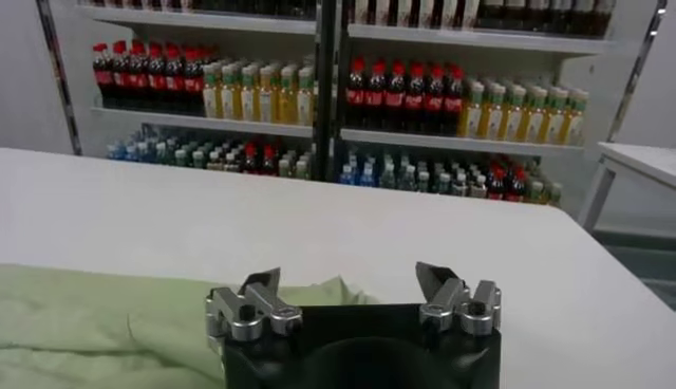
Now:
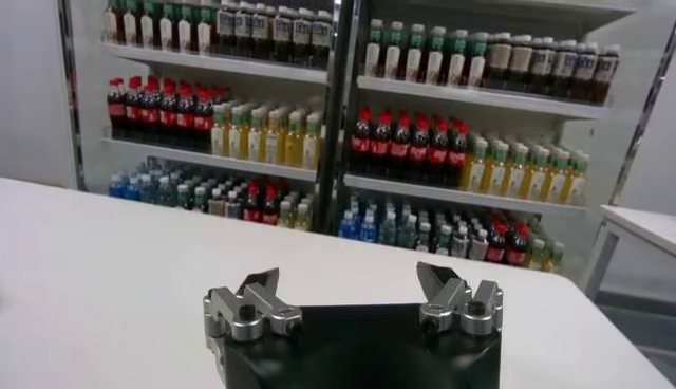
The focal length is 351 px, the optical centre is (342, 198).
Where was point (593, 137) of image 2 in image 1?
[592, 74]
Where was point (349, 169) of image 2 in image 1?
[345, 123]
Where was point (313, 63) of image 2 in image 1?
[300, 14]
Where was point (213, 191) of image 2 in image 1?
[211, 155]
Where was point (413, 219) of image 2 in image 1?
[411, 169]
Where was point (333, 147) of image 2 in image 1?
[327, 102]
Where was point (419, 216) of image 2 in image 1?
[418, 166]
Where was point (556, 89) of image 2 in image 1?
[554, 24]
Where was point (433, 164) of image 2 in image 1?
[429, 112]
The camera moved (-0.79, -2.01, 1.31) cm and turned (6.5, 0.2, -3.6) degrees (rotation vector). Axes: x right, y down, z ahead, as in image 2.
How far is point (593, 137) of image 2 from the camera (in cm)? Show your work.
In image 1: (592, 74)
Lens distortion: small
Without the rotation = (592, 74) rotated by (-6.5, -0.2, 3.6) degrees = (589, 133)
Parallax in x = 589 − 593 = -4 px, too small to triangulate
Depth by eye ≈ 126.4 cm
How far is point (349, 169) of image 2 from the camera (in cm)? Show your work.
In image 1: (345, 123)
Lens distortion: small
Without the rotation = (345, 123) rotated by (-6.5, -0.2, 3.6) degrees = (347, 164)
Parallax in y = 164 − 169 = -5 px, too small to triangulate
Depth by eye ≈ 131.9 cm
